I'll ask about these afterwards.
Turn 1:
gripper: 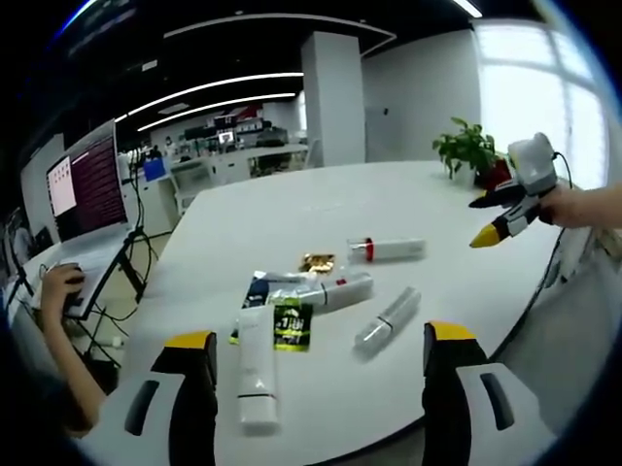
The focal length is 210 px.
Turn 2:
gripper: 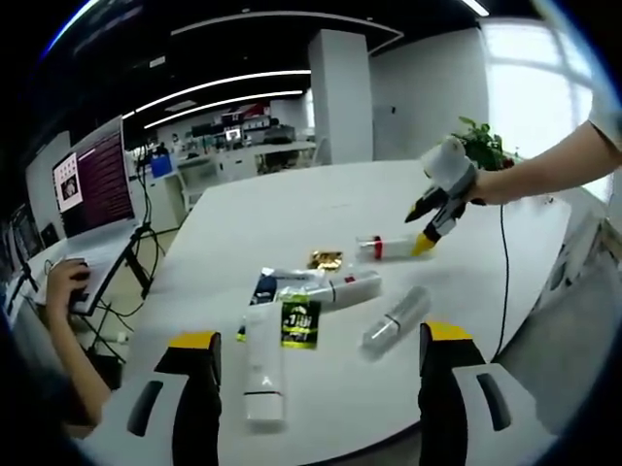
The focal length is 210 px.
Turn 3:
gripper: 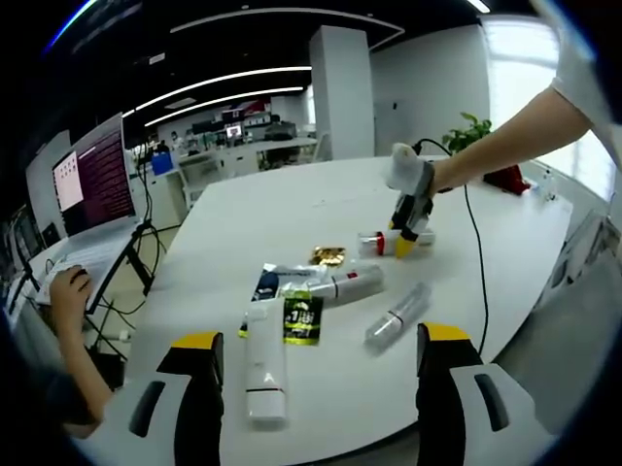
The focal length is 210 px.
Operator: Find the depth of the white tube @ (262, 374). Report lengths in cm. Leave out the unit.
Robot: 18.7
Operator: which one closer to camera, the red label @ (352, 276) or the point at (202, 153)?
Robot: red label @ (352, 276)
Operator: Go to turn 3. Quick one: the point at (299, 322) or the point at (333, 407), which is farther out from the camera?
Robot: point at (299, 322)
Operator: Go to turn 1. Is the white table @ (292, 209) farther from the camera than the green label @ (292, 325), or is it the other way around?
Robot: white table
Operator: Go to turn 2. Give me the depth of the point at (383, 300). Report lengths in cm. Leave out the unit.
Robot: 30.7
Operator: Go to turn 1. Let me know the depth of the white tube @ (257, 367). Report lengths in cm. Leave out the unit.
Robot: 20.1
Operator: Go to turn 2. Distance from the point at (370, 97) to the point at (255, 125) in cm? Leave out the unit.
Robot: 302.6
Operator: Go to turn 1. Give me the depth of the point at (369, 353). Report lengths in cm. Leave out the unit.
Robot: 23.0
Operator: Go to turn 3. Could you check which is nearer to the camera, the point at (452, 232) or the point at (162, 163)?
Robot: point at (452, 232)
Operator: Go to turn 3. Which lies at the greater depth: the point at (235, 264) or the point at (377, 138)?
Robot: point at (377, 138)
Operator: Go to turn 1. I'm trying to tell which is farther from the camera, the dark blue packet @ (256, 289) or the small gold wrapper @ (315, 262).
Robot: small gold wrapper
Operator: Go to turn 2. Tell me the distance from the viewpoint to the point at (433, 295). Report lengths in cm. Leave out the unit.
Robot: 29.7
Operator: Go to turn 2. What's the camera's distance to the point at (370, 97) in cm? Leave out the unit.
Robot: 254.4
